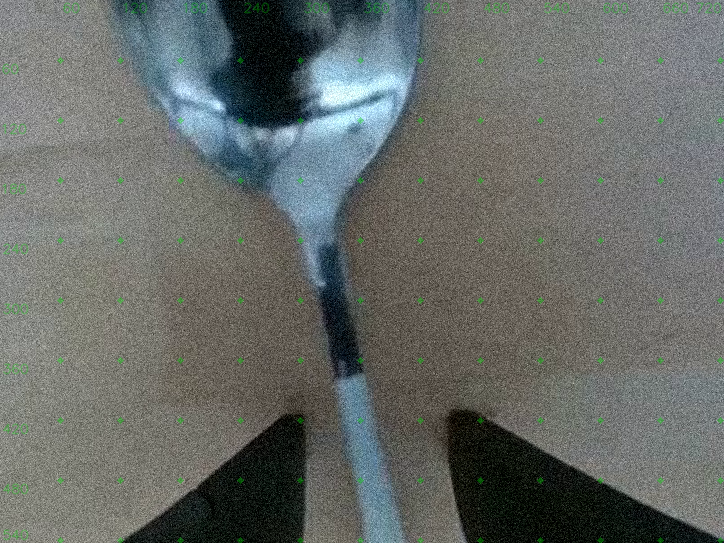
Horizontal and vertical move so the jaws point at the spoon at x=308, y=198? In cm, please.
left by 1.2 centimeters, up by 4.3 centimeters

